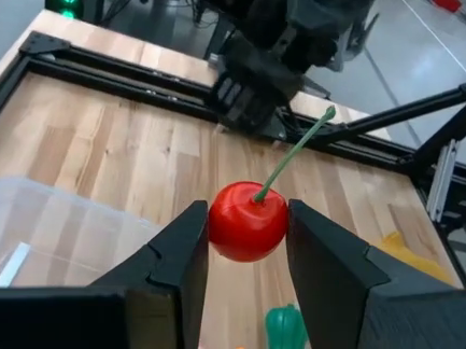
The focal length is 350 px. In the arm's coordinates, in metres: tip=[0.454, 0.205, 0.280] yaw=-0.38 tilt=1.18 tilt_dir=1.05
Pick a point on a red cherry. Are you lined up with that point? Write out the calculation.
Red cherry: at (248, 220)
Spot straight below the gripper: (252, 218)
Gap right in the picture: about -0.007 m
Gap up in the picture: about -0.009 m
Picture right, in the arm's axes = (cos(yaw), sin(yaw)) = (cos(-0.38), sin(-0.38)) = (0.929, -0.371)
Picture up, in the arm's axes = (-sin(yaw), cos(yaw)) = (0.371, 0.929)
Move = gap right * picture right + gap up * picture up = -0.007 * (0.929, -0.371) + (-0.009) * (0.371, 0.929) = (-0.010, -0.006) m
New position = tip + move = (0.454, 0.205) + (-0.010, -0.006) = (0.444, 0.199) m
Length of the move = sqrt((-0.010)^2 + (-0.006)^2) = 0.012 m
Lined up (within 0.02 m)? 0.012 < 0.02, so yes
